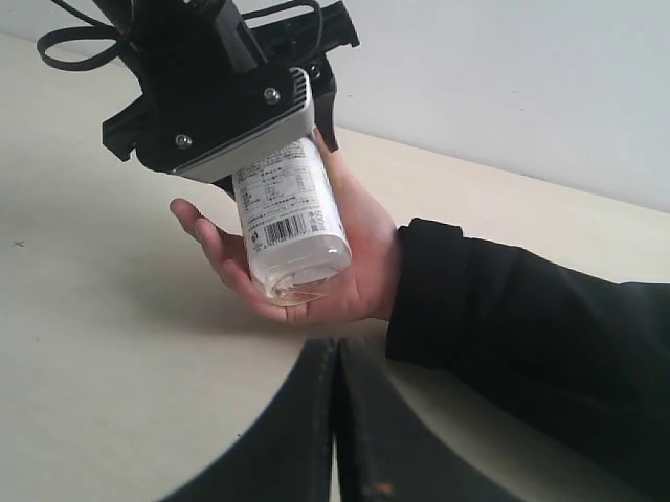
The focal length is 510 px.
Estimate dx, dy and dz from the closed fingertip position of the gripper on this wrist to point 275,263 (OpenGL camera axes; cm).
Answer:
(-2.8, 1.5, -13.6)

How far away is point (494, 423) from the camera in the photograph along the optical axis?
338 mm

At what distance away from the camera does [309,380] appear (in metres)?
0.09

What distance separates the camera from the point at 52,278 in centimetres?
37.5

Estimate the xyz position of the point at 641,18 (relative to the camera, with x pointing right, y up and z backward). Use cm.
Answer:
(31.5, 21.7, -53.2)

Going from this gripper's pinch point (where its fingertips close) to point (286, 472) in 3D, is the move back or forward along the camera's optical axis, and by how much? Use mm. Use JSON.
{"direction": "back", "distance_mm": 53}

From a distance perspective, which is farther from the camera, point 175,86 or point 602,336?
point 602,336

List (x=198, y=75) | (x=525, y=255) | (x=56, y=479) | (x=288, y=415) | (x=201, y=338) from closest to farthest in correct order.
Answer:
(x=288, y=415) → (x=198, y=75) → (x=56, y=479) → (x=525, y=255) → (x=201, y=338)

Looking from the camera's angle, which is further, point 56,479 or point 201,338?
point 201,338

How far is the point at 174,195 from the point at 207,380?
0.22m

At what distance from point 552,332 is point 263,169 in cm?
18.0

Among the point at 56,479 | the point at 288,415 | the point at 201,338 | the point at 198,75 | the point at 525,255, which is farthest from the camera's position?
the point at 201,338

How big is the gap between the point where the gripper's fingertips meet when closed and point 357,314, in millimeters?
216

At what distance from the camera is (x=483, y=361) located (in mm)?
311

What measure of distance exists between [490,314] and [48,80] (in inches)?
24.02

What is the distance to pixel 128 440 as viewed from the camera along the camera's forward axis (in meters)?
0.29

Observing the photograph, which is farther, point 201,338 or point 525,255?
point 201,338

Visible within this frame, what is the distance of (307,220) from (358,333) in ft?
0.50

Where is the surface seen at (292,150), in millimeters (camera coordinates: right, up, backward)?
(-21, 42, -271)

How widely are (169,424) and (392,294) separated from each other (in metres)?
0.15

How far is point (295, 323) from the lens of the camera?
37.8 cm

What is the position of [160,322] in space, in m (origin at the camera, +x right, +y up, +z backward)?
(-0.120, -0.064, -0.359)

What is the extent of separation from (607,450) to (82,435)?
287 mm

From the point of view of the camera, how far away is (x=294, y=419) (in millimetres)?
81

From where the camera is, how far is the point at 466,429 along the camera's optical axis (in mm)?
330

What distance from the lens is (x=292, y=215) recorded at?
0.26 metres

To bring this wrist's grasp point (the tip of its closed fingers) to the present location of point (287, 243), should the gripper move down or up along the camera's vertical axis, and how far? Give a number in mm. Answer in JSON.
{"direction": "up", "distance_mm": 25}
